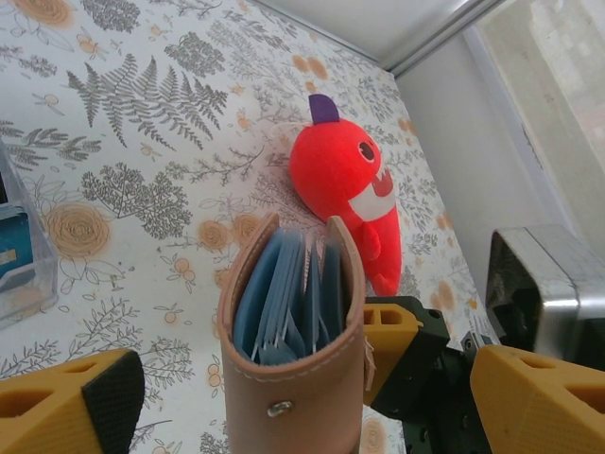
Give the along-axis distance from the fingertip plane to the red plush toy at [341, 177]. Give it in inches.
That'd be 10.6 in.

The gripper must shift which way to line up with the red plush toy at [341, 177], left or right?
Right.

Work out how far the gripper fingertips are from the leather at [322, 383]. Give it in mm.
The fingertips are 7 mm from the leather at [322, 383].

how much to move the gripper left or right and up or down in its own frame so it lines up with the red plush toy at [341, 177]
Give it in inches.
To line the gripper up with the red plush toy at [341, 177] in its own frame, it should move 1.4 in right and 1.4 in down.

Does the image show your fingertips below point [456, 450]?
No.

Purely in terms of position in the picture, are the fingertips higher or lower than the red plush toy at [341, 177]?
In the picture, the fingertips appear lower than the red plush toy at [341, 177].

